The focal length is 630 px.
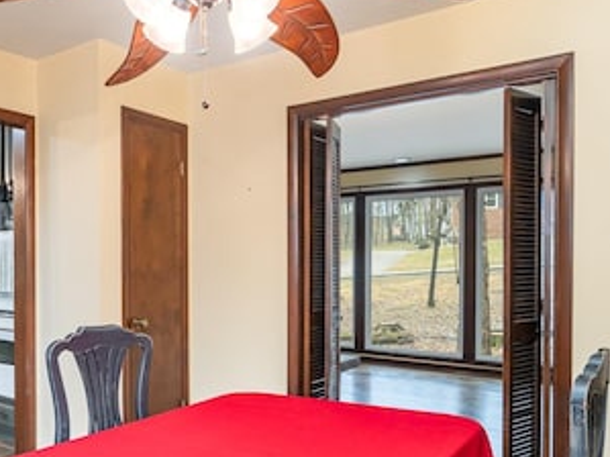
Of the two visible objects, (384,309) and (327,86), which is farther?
(384,309)

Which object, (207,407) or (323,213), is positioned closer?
(207,407)

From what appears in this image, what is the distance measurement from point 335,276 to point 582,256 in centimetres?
128

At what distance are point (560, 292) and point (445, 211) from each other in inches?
206

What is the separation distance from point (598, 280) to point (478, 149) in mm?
4727

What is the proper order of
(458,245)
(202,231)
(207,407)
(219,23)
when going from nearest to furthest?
(207,407)
(219,23)
(202,231)
(458,245)

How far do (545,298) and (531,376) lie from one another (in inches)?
14.2

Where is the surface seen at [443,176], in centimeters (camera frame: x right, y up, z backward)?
(157, 59, -799)

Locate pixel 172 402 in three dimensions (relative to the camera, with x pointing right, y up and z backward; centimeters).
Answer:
(-83, -109, -378)

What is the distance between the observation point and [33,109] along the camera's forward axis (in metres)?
3.63

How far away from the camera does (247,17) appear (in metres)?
1.68

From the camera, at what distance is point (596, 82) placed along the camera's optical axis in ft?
9.88

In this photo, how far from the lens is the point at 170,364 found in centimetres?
381

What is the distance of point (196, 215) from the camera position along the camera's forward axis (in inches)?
158

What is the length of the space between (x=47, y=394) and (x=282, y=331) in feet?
4.63

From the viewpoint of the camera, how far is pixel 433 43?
3.35m

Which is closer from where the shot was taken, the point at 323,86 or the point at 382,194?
the point at 323,86

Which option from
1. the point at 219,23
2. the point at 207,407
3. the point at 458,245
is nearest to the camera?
the point at 207,407

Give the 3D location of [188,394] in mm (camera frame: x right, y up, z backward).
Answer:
(-755, -1077, -3933)

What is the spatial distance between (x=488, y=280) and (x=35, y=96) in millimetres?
5748

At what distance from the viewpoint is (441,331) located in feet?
26.8

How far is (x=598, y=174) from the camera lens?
2996 millimetres

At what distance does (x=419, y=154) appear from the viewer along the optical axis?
25.0 ft
